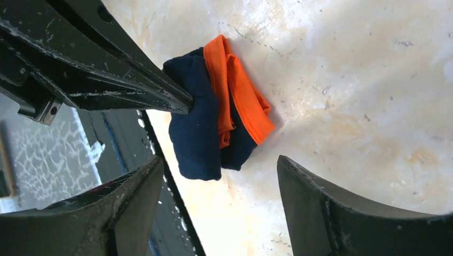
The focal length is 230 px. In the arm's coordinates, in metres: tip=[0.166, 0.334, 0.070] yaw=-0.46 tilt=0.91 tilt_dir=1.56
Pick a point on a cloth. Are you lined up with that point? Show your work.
Cloth: pixel (217, 133)
Spot straight below the gripper: (247, 151)
Error right in the picture: about -0.019 m
Error up in the picture: about 0.014 m
Picture right, in the arm's axes = (cos(yaw), sin(yaw)) = (cos(-0.46), sin(-0.46)) = (0.896, -0.444)
Picture up, in the arm's axes = (-sin(yaw), cos(yaw)) = (0.444, 0.896)
Move = error right * picture right + error up * picture up = -0.019 * (0.896, -0.444) + 0.014 * (0.444, 0.896) = (-0.011, 0.021) m
Target = tip + move = (0.166, 0.334) + (-0.011, 0.021) = (0.155, 0.355) m
Distance to move = sqrt((-0.011)^2 + 0.021^2) = 0.024 m
Lined up (within 0.02 m)? 0.024 >= 0.02, so no
